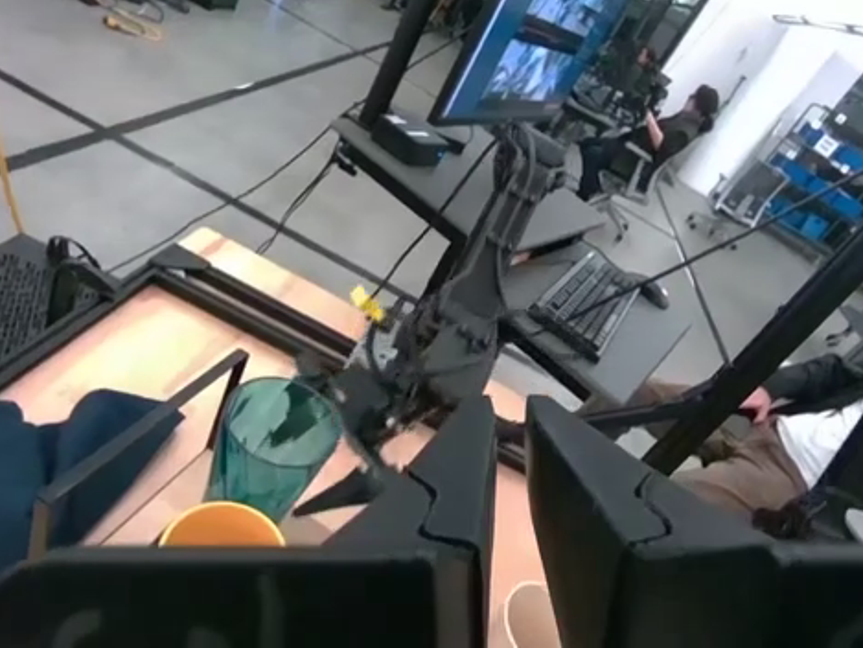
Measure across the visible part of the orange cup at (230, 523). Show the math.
True span: about 7.0 cm
Edge pixels: (172, 523), (275, 523)
Span in the image = 275 - 172 = 103 px
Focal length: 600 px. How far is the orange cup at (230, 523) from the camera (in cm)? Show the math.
Depth = focal length * true span / span in the image = 600 * 7.0 / 103 = 40.8 cm
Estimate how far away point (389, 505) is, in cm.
6.6
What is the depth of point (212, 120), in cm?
330.1
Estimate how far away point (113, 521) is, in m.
0.537
